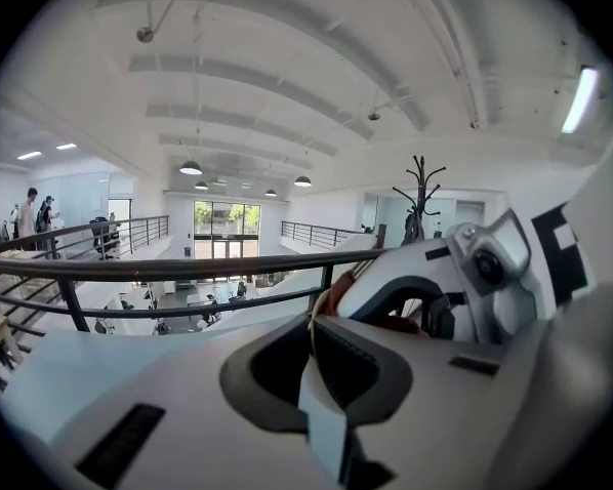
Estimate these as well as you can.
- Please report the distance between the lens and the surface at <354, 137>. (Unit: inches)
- ~154.2 inches.
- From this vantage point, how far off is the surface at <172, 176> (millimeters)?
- ~4862 millimeters.
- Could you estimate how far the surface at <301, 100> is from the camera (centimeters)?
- ~252.5 centimeters.
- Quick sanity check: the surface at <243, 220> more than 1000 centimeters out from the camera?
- Nope.
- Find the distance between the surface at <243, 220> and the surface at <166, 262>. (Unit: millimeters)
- ~6913 millimeters.
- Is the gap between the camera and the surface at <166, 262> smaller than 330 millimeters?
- Nope.
